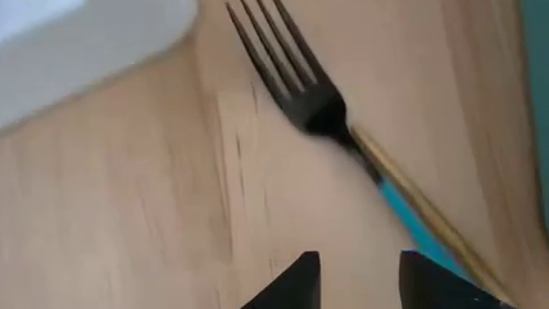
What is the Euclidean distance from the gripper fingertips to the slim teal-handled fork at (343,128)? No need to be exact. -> Around 8 cm, I'd say.
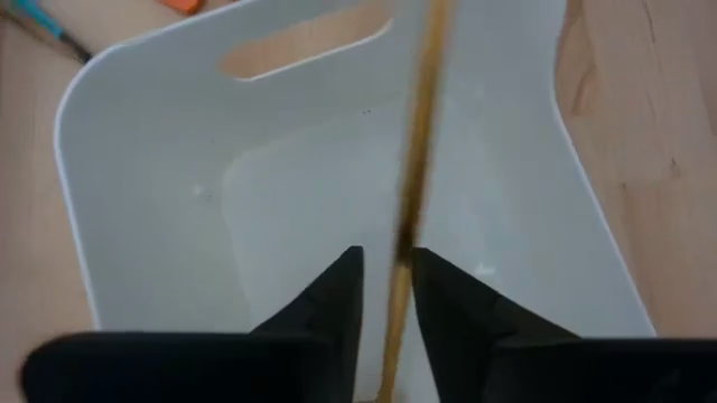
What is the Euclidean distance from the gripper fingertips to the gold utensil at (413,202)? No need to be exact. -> Around 6 cm, I'd say.
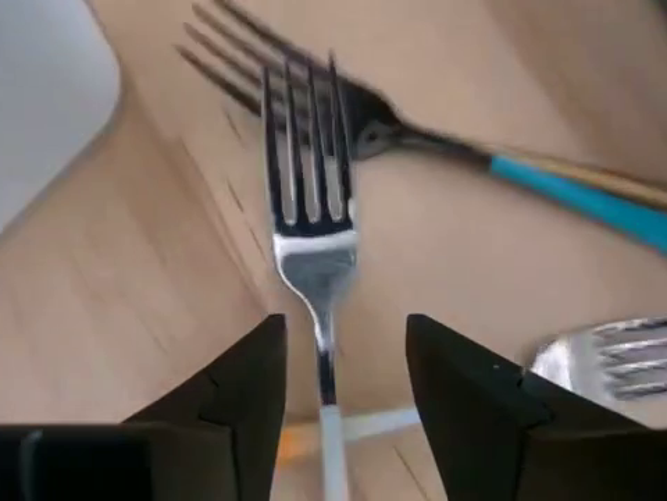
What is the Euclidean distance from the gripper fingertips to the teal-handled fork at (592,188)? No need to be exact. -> Around 9 cm, I'd say.
